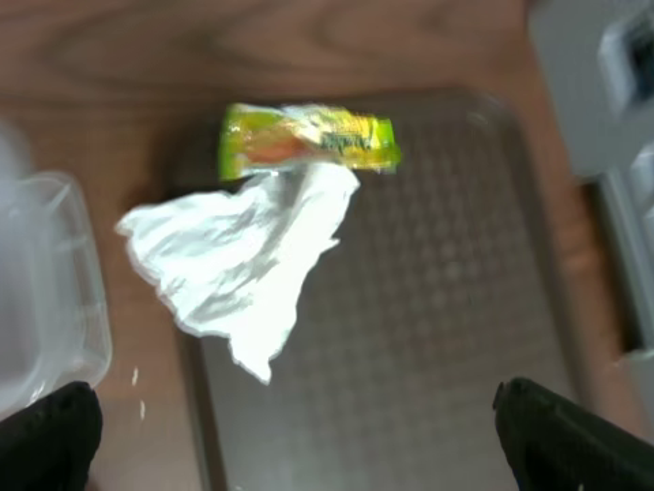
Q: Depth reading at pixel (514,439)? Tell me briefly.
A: Maybe 0.093 metres.
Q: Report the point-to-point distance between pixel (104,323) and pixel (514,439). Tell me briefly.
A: Somewhere around 0.264 metres.
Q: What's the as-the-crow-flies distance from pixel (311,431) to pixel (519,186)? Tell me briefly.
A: The distance is about 0.266 metres.
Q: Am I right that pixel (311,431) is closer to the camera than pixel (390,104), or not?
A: Yes
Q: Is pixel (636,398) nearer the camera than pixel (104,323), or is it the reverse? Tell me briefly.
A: Pixel (104,323), I think.
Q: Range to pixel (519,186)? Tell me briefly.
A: About 0.392 metres from the camera.
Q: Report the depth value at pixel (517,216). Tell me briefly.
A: 0.386 metres.
